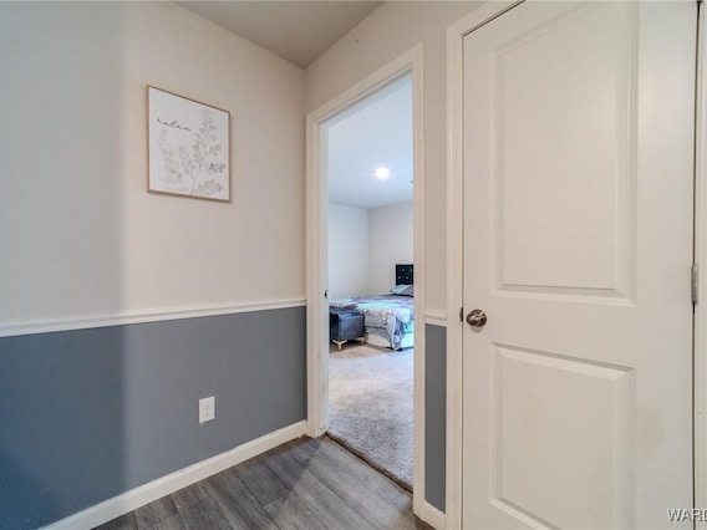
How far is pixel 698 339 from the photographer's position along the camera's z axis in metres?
0.84

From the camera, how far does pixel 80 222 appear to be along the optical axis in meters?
1.27

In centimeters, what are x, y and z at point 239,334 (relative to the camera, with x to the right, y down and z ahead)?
(-65, 39, 175)

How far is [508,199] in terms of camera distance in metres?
1.15

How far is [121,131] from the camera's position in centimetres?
137

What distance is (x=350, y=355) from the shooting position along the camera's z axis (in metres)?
3.97

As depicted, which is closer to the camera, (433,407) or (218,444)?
(433,407)

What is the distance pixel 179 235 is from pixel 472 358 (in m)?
1.46

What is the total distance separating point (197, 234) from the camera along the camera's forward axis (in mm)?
1598

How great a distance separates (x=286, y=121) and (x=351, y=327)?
9.69ft

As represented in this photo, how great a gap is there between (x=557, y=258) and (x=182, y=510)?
1.87 metres

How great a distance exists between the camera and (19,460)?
113 centimetres

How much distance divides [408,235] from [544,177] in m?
5.40

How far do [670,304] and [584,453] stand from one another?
51 centimetres

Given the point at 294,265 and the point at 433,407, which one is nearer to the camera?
the point at 433,407

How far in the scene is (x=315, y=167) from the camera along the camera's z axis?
6.54ft

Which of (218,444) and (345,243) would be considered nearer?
(218,444)

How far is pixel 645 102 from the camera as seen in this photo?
0.90 metres

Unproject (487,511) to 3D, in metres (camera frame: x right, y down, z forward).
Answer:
(0.50, 0.93, 1.20)

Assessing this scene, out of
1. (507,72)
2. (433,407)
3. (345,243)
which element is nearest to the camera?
(507,72)

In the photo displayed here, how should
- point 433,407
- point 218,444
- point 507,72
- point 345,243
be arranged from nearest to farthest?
1. point 507,72
2. point 433,407
3. point 218,444
4. point 345,243

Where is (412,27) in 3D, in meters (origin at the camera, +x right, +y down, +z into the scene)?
(0.26, -1.07, 1.44)

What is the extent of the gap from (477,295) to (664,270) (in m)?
0.51
